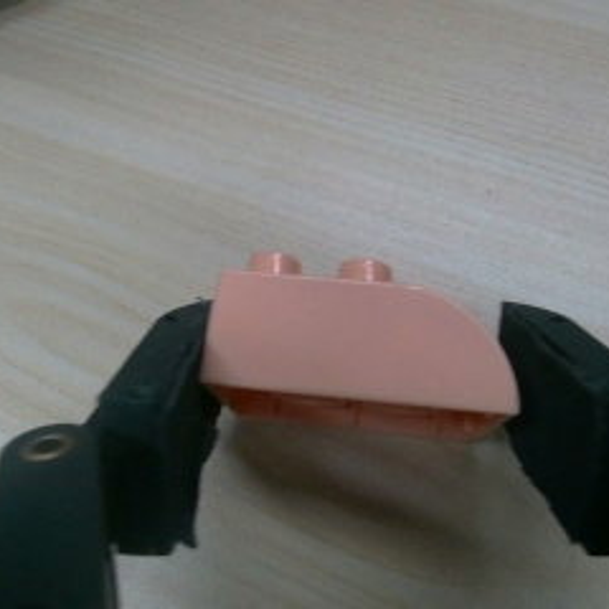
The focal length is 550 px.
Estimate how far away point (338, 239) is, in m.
0.126
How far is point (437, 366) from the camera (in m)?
0.078
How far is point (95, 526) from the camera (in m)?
0.052
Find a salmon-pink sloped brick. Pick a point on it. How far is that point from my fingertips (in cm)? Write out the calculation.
Where the fingertips would meet: at (354, 336), depth ≈ 11.2 cm
Salmon-pink sloped brick: at (359, 348), depth ≈ 7.9 cm
Forward = object depth − fingertip depth = 7.9 − 11.2 = -3.3 cm
Right of the fingertips ≈ -0.2 cm
Down from the fingertips ≈ 0.0 cm
Straight-line distance = √(forward² + right² + down²) = √((-3.3)² + (-0.2)² + 0.0²) = 3.3 cm
